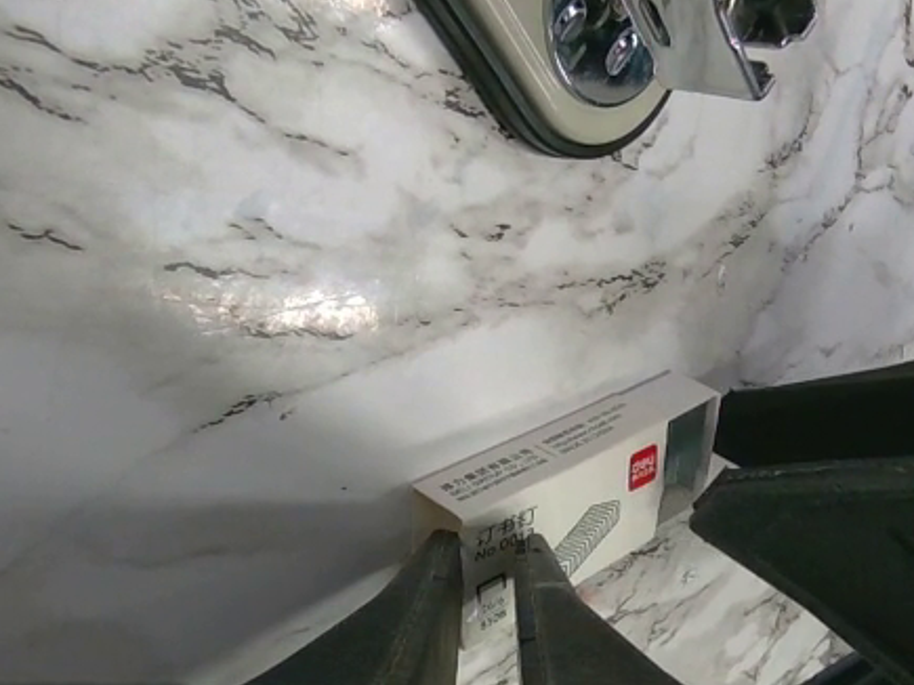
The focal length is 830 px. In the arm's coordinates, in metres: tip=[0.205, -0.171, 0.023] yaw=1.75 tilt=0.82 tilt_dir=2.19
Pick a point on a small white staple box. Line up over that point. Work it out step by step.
Small white staple box: pixel (604, 473)
Going straight down, the gripper lands at: (487, 550)
Gap right in the image ≈ 0.027 m
Gap up in the image ≈ 0.005 m
Image right, in the arm's axes = (cos(yaw), sin(yaw)) = (cos(1.75), sin(1.75)) = (-0.178, 0.984)
Image up, in the arm's axes = (-sin(yaw), cos(yaw)) = (-0.984, -0.178)
Move = gap right · image right + gap up · image up = 0.027 · (-0.178, 0.984) + 0.005 · (-0.984, -0.178) = (-0.010, 0.026) m
Target = tip + move = (0.205, -0.171) + (-0.010, 0.026) = (0.195, -0.145) m
Distance to move = √((-0.010)² + 0.026²) = 0.028 m
Lined up before the move (within 0.02 m)? 0.028 ≥ 0.02, so no
